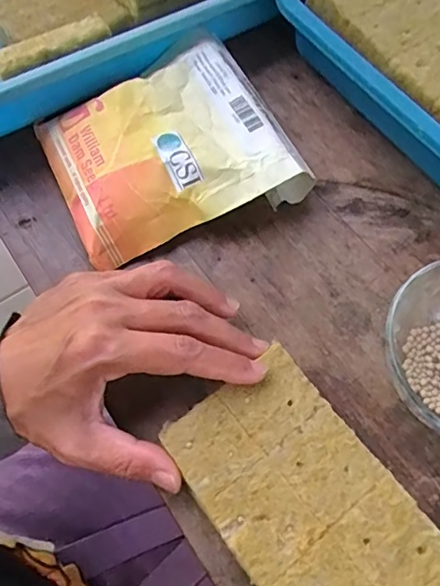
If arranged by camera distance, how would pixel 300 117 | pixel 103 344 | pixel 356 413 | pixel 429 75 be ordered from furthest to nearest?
pixel 300 117 → pixel 429 75 → pixel 356 413 → pixel 103 344

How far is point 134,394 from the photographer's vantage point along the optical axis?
0.265 m

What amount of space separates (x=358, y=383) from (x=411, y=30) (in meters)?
0.208

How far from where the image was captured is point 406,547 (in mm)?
217

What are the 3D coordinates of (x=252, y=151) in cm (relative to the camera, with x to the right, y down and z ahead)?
(1.9, -8.2, 29.7)

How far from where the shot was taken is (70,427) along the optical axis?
0.239 meters

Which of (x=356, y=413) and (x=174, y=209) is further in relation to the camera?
(x=174, y=209)

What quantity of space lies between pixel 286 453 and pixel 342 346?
0.074 meters

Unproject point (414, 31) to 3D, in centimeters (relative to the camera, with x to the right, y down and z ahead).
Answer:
(11.4, -15.3, 30.4)

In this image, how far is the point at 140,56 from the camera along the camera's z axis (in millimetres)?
323

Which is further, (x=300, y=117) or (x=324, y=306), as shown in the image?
(x=300, y=117)

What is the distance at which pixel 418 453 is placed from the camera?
0.256 m

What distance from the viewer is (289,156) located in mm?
294

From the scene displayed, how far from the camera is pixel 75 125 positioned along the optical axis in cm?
31.1

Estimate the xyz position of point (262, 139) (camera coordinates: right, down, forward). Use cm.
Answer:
(2.5, -8.9, 29.9)

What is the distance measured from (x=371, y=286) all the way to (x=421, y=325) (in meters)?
0.038

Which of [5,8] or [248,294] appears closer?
[248,294]

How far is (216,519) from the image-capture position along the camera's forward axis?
0.224 meters

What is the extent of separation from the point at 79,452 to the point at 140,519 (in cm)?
28.2

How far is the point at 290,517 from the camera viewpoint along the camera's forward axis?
22.2 centimetres

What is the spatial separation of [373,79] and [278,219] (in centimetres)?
9.3

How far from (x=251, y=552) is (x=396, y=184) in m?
0.231

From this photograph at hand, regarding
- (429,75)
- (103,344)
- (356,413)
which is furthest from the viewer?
(429,75)
